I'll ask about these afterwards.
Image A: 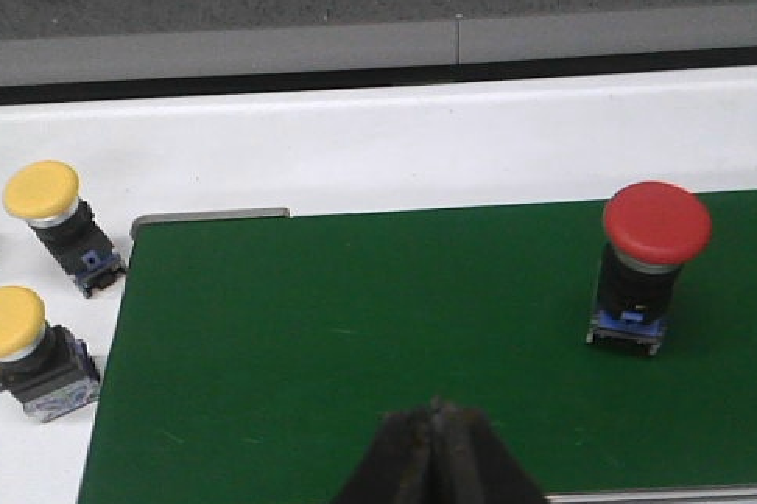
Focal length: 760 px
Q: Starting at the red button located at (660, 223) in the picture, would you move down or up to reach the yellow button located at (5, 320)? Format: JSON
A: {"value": "down"}
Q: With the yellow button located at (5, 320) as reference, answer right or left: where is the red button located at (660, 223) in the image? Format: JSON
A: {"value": "right"}
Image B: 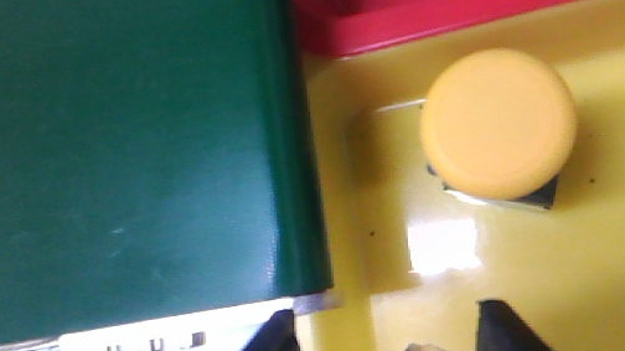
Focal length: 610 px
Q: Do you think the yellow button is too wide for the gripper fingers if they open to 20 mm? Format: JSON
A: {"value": true}
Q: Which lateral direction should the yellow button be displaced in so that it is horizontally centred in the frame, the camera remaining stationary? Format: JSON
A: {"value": "left"}
